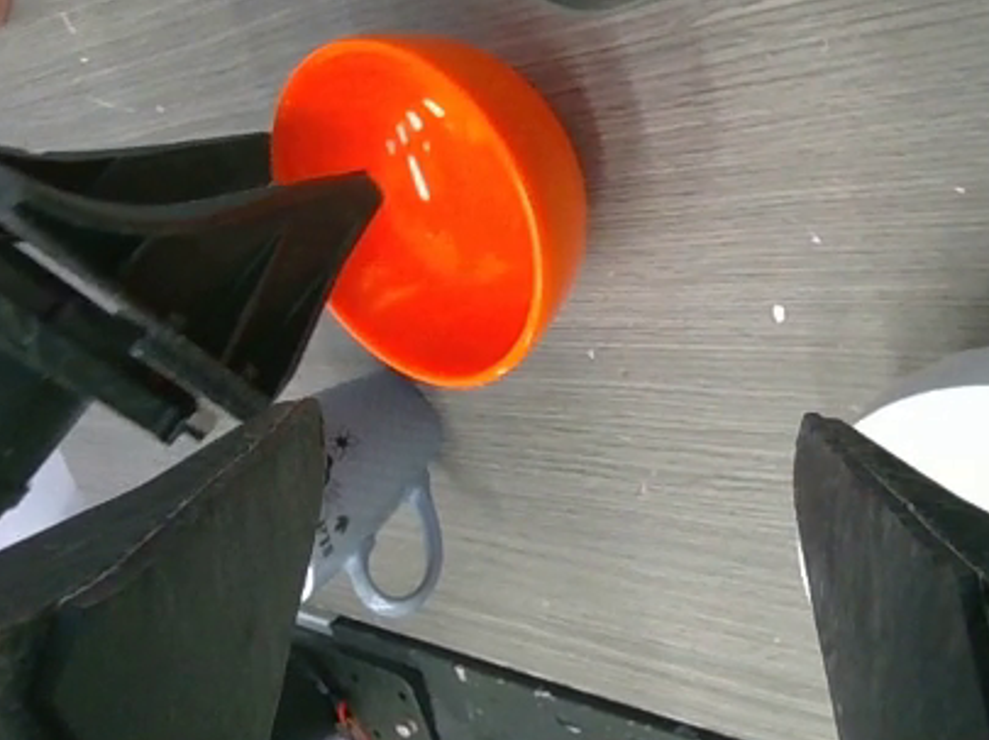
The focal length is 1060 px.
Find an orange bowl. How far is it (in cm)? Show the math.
Position in the image: (440, 89)
Endpoints: (369, 37), (512, 366)
Apparent size = sqrt((512 - 369)^2 + (366 - 37)^2) = 359 px
Physical size: about 10.3 cm
Depth = focal length * physical size / apparent size = 1060 * 10.3 / 359 = 30.4 cm
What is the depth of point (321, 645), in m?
0.60
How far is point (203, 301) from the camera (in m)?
0.30
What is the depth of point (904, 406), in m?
0.23
